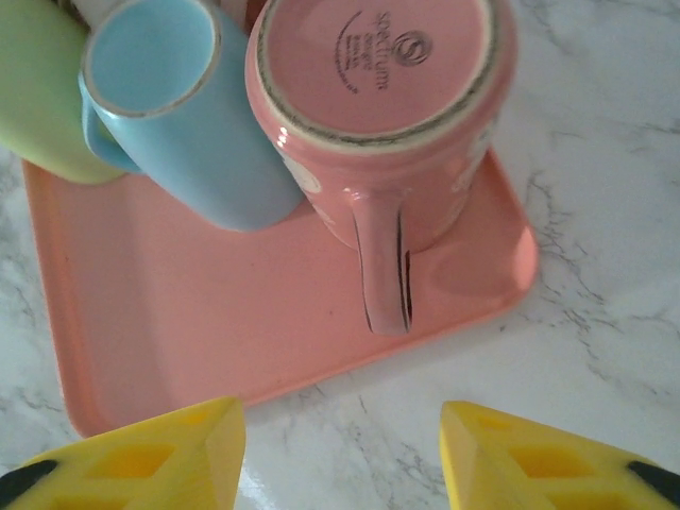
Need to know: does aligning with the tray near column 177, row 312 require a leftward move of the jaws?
Yep
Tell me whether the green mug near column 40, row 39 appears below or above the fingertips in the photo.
Above
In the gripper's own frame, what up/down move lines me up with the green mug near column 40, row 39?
84 mm up
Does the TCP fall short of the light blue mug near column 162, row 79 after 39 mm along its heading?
Yep
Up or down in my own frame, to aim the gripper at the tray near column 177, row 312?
Down
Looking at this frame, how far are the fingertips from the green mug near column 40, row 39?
220 mm
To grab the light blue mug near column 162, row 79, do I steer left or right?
Left
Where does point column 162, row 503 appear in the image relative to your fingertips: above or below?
Below
